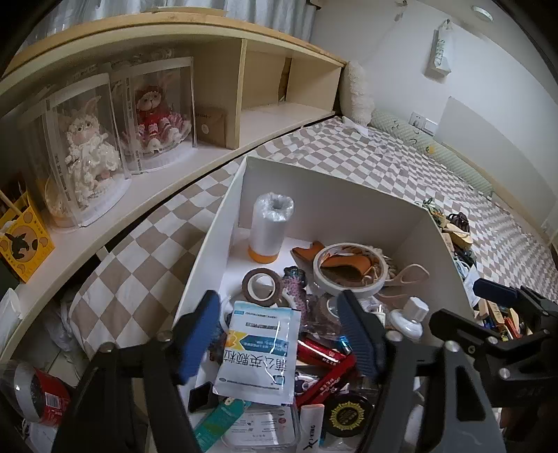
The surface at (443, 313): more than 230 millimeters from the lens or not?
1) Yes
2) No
2)

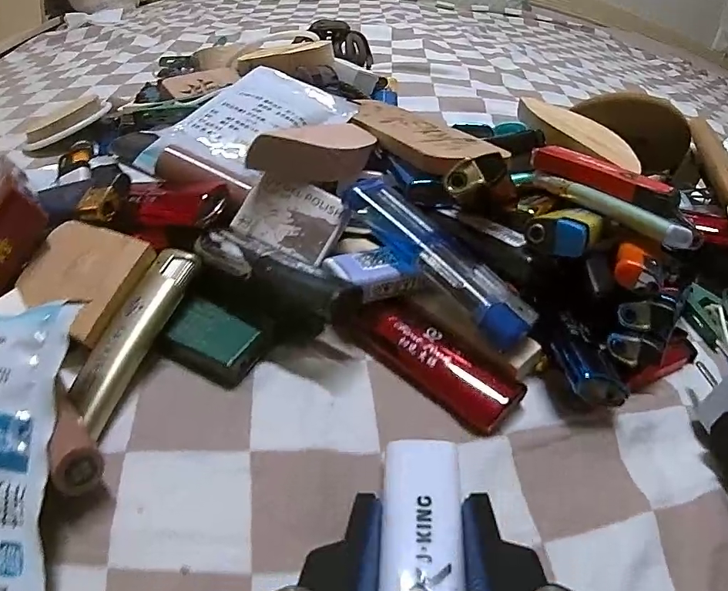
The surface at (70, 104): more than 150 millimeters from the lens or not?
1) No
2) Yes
2)

